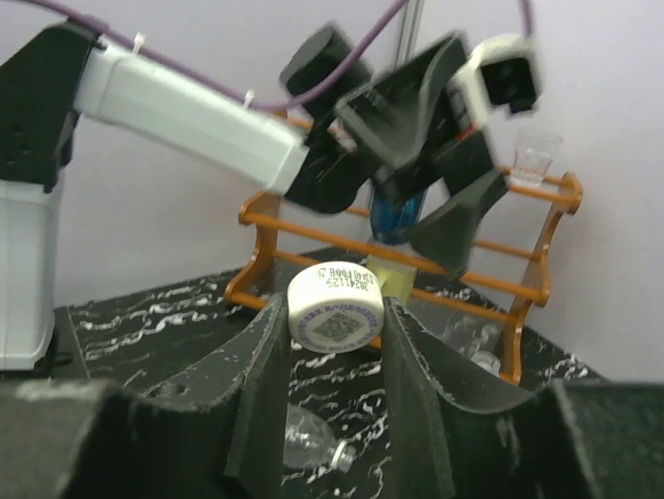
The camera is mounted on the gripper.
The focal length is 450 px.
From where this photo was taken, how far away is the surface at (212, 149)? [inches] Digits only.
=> 14.6
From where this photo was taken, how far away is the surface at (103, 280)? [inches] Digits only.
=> 31.9
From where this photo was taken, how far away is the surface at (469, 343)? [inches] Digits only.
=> 30.2
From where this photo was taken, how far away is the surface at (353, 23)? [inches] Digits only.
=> 33.1
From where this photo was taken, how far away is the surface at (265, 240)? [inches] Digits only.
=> 33.4
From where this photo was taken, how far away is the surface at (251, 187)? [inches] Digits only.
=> 35.1
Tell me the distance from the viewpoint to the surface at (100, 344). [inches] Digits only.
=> 26.1
